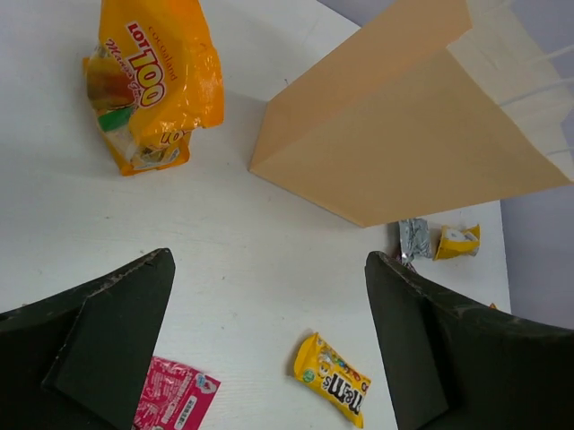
Query: How much is the distance from point <14, 262> to point <439, 299> in centimeters? A rough figure will do.
Result: Approx. 35 cm
Query: From the camera's point of view, is point <326, 163> or point <512, 110> farther away?
Result: Point <326, 163>
Query: What's farther from the viewpoint: point <569, 232> or point <14, 262>?
Result: Point <569, 232>
Query: What's the camera depth reading for point <508, 91> in centimeters? A rough figure will do.
Result: Approx. 29 cm
Query: Point <504, 117> — depth in centimeters? A rough figure will do.
Result: Approx. 26 cm
Query: i need the depth for point <439, 299>
[centimeters] A rough figure will do.
Result: Approx. 9 cm
